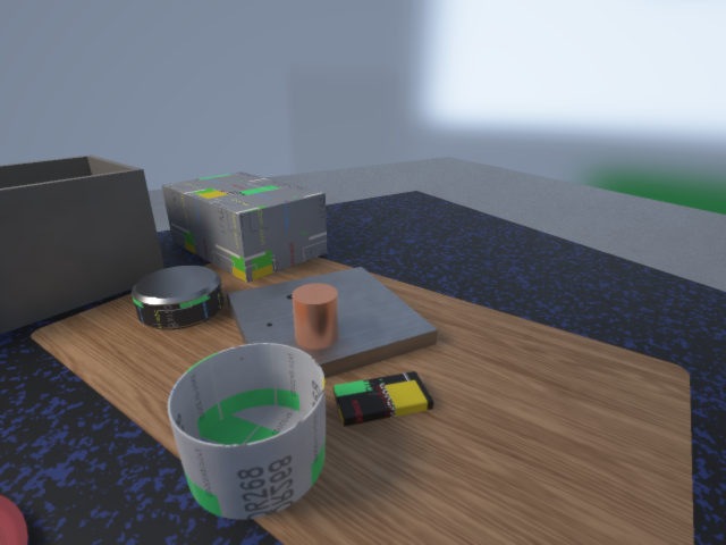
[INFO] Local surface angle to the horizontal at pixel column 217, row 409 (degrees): 88 degrees
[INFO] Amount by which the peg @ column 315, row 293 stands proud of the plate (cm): 4.3 cm
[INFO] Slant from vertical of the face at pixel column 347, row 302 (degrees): 90 degrees
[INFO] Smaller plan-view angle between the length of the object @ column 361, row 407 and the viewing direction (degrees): 74 degrees
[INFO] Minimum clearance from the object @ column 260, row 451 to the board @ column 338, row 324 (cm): 1.2 cm
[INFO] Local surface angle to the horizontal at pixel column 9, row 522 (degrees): 30 degrees
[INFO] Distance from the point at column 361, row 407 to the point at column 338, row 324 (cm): 10.3 cm
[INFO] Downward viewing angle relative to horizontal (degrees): 25 degrees
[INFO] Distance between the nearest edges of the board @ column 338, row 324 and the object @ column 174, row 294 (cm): 0.4 cm
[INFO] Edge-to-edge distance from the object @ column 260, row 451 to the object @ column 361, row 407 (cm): 1.6 cm
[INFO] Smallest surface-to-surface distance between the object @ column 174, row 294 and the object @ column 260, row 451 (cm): 13.8 cm
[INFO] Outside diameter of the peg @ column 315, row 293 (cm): 3.8 cm
